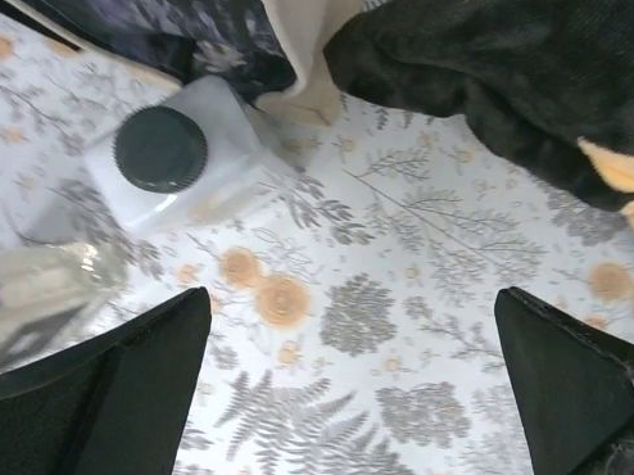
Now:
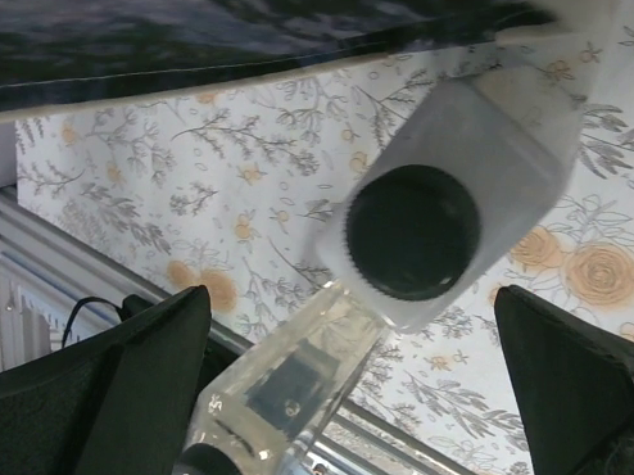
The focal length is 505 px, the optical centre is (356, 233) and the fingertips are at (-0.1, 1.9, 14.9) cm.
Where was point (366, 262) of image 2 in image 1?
[125, 158]
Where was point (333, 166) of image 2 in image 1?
[98, 155]
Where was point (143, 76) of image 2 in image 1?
out of view
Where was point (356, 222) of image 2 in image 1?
[126, 133]
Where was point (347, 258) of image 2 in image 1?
[108, 162]
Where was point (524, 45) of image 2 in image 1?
[276, 119]
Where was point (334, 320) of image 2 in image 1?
[39, 274]
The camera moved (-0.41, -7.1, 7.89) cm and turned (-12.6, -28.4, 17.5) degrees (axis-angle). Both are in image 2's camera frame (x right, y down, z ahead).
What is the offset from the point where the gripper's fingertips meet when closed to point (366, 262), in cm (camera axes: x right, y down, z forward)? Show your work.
Match in image 1: (125, 158)
Lens distortion: small
Without the rotation = (125, 158) rotated by (12.6, 28.4, -17.5) degrees = (356, 86)
Disparity in y = 86 − 262 = -176 px
Pixels from centre = 86 − 233 = -147 px
Depth = (focal length × move down − pixels from centre × move ahead) ÷ disparity = (505 × (-7.1) − (-147) × 7.89) ÷ (-176) = (-3585.5 − (-1159.83)) ÷ (-176) = -2425.67 ÷ (-176) = 13.8 cm
Right of the camera = (x − centre x) × depth ÷ focal length = (366 − 356) × 13.8 ÷ 505 = 0.3 cm
Down from the camera = (y − centre y) × depth ÷ focal length = (262 − 233) × 13.8 ÷ 505 = 0.8 cm
Offset = (right, down, depth) − fingertips = (0.3, 0.8, 13.8) − (-0.1, 1.9, 14.9) = (0.4, -1.1, -1.1) cm
Between the fingers? maybe
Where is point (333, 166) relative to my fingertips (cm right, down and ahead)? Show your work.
Match in image 1: (98, 155)
Lens distortion: small
Without the rotation = (98, 155) rotated by (12.6, 28.4, -17.5) degrees = (334, 92)
Disparity in y = 92 − 166 = -74 px
Pixels from centre = 92 − 233 = -141 px
Depth = (focal length × move down − pixels from centre × move ahead) ÷ disparity = (505 × (-7.1) − (-141) × 7.89) ÷ (-74) = (-3585.5 − (-1112.49)) ÷ (-74) = -2473.01 ÷ (-74) = 33.4 cm
Right of the camera = (x − centre x) × depth ÷ focal length = (333 − 356) × 33.4 ÷ 505 = -1.5 cm
Down from the camera = (y − centre y) × depth ÷ focal length = (166 − 233) × 33.4 ÷ 505 = -4.4 cm
Offset = (right, down, depth) − fingertips = (-1.5, -4.4, 33.4) − (-0.1, 1.9, 14.9) = (-1.4, -6.3, 18.5) cm
Between the fingers? no
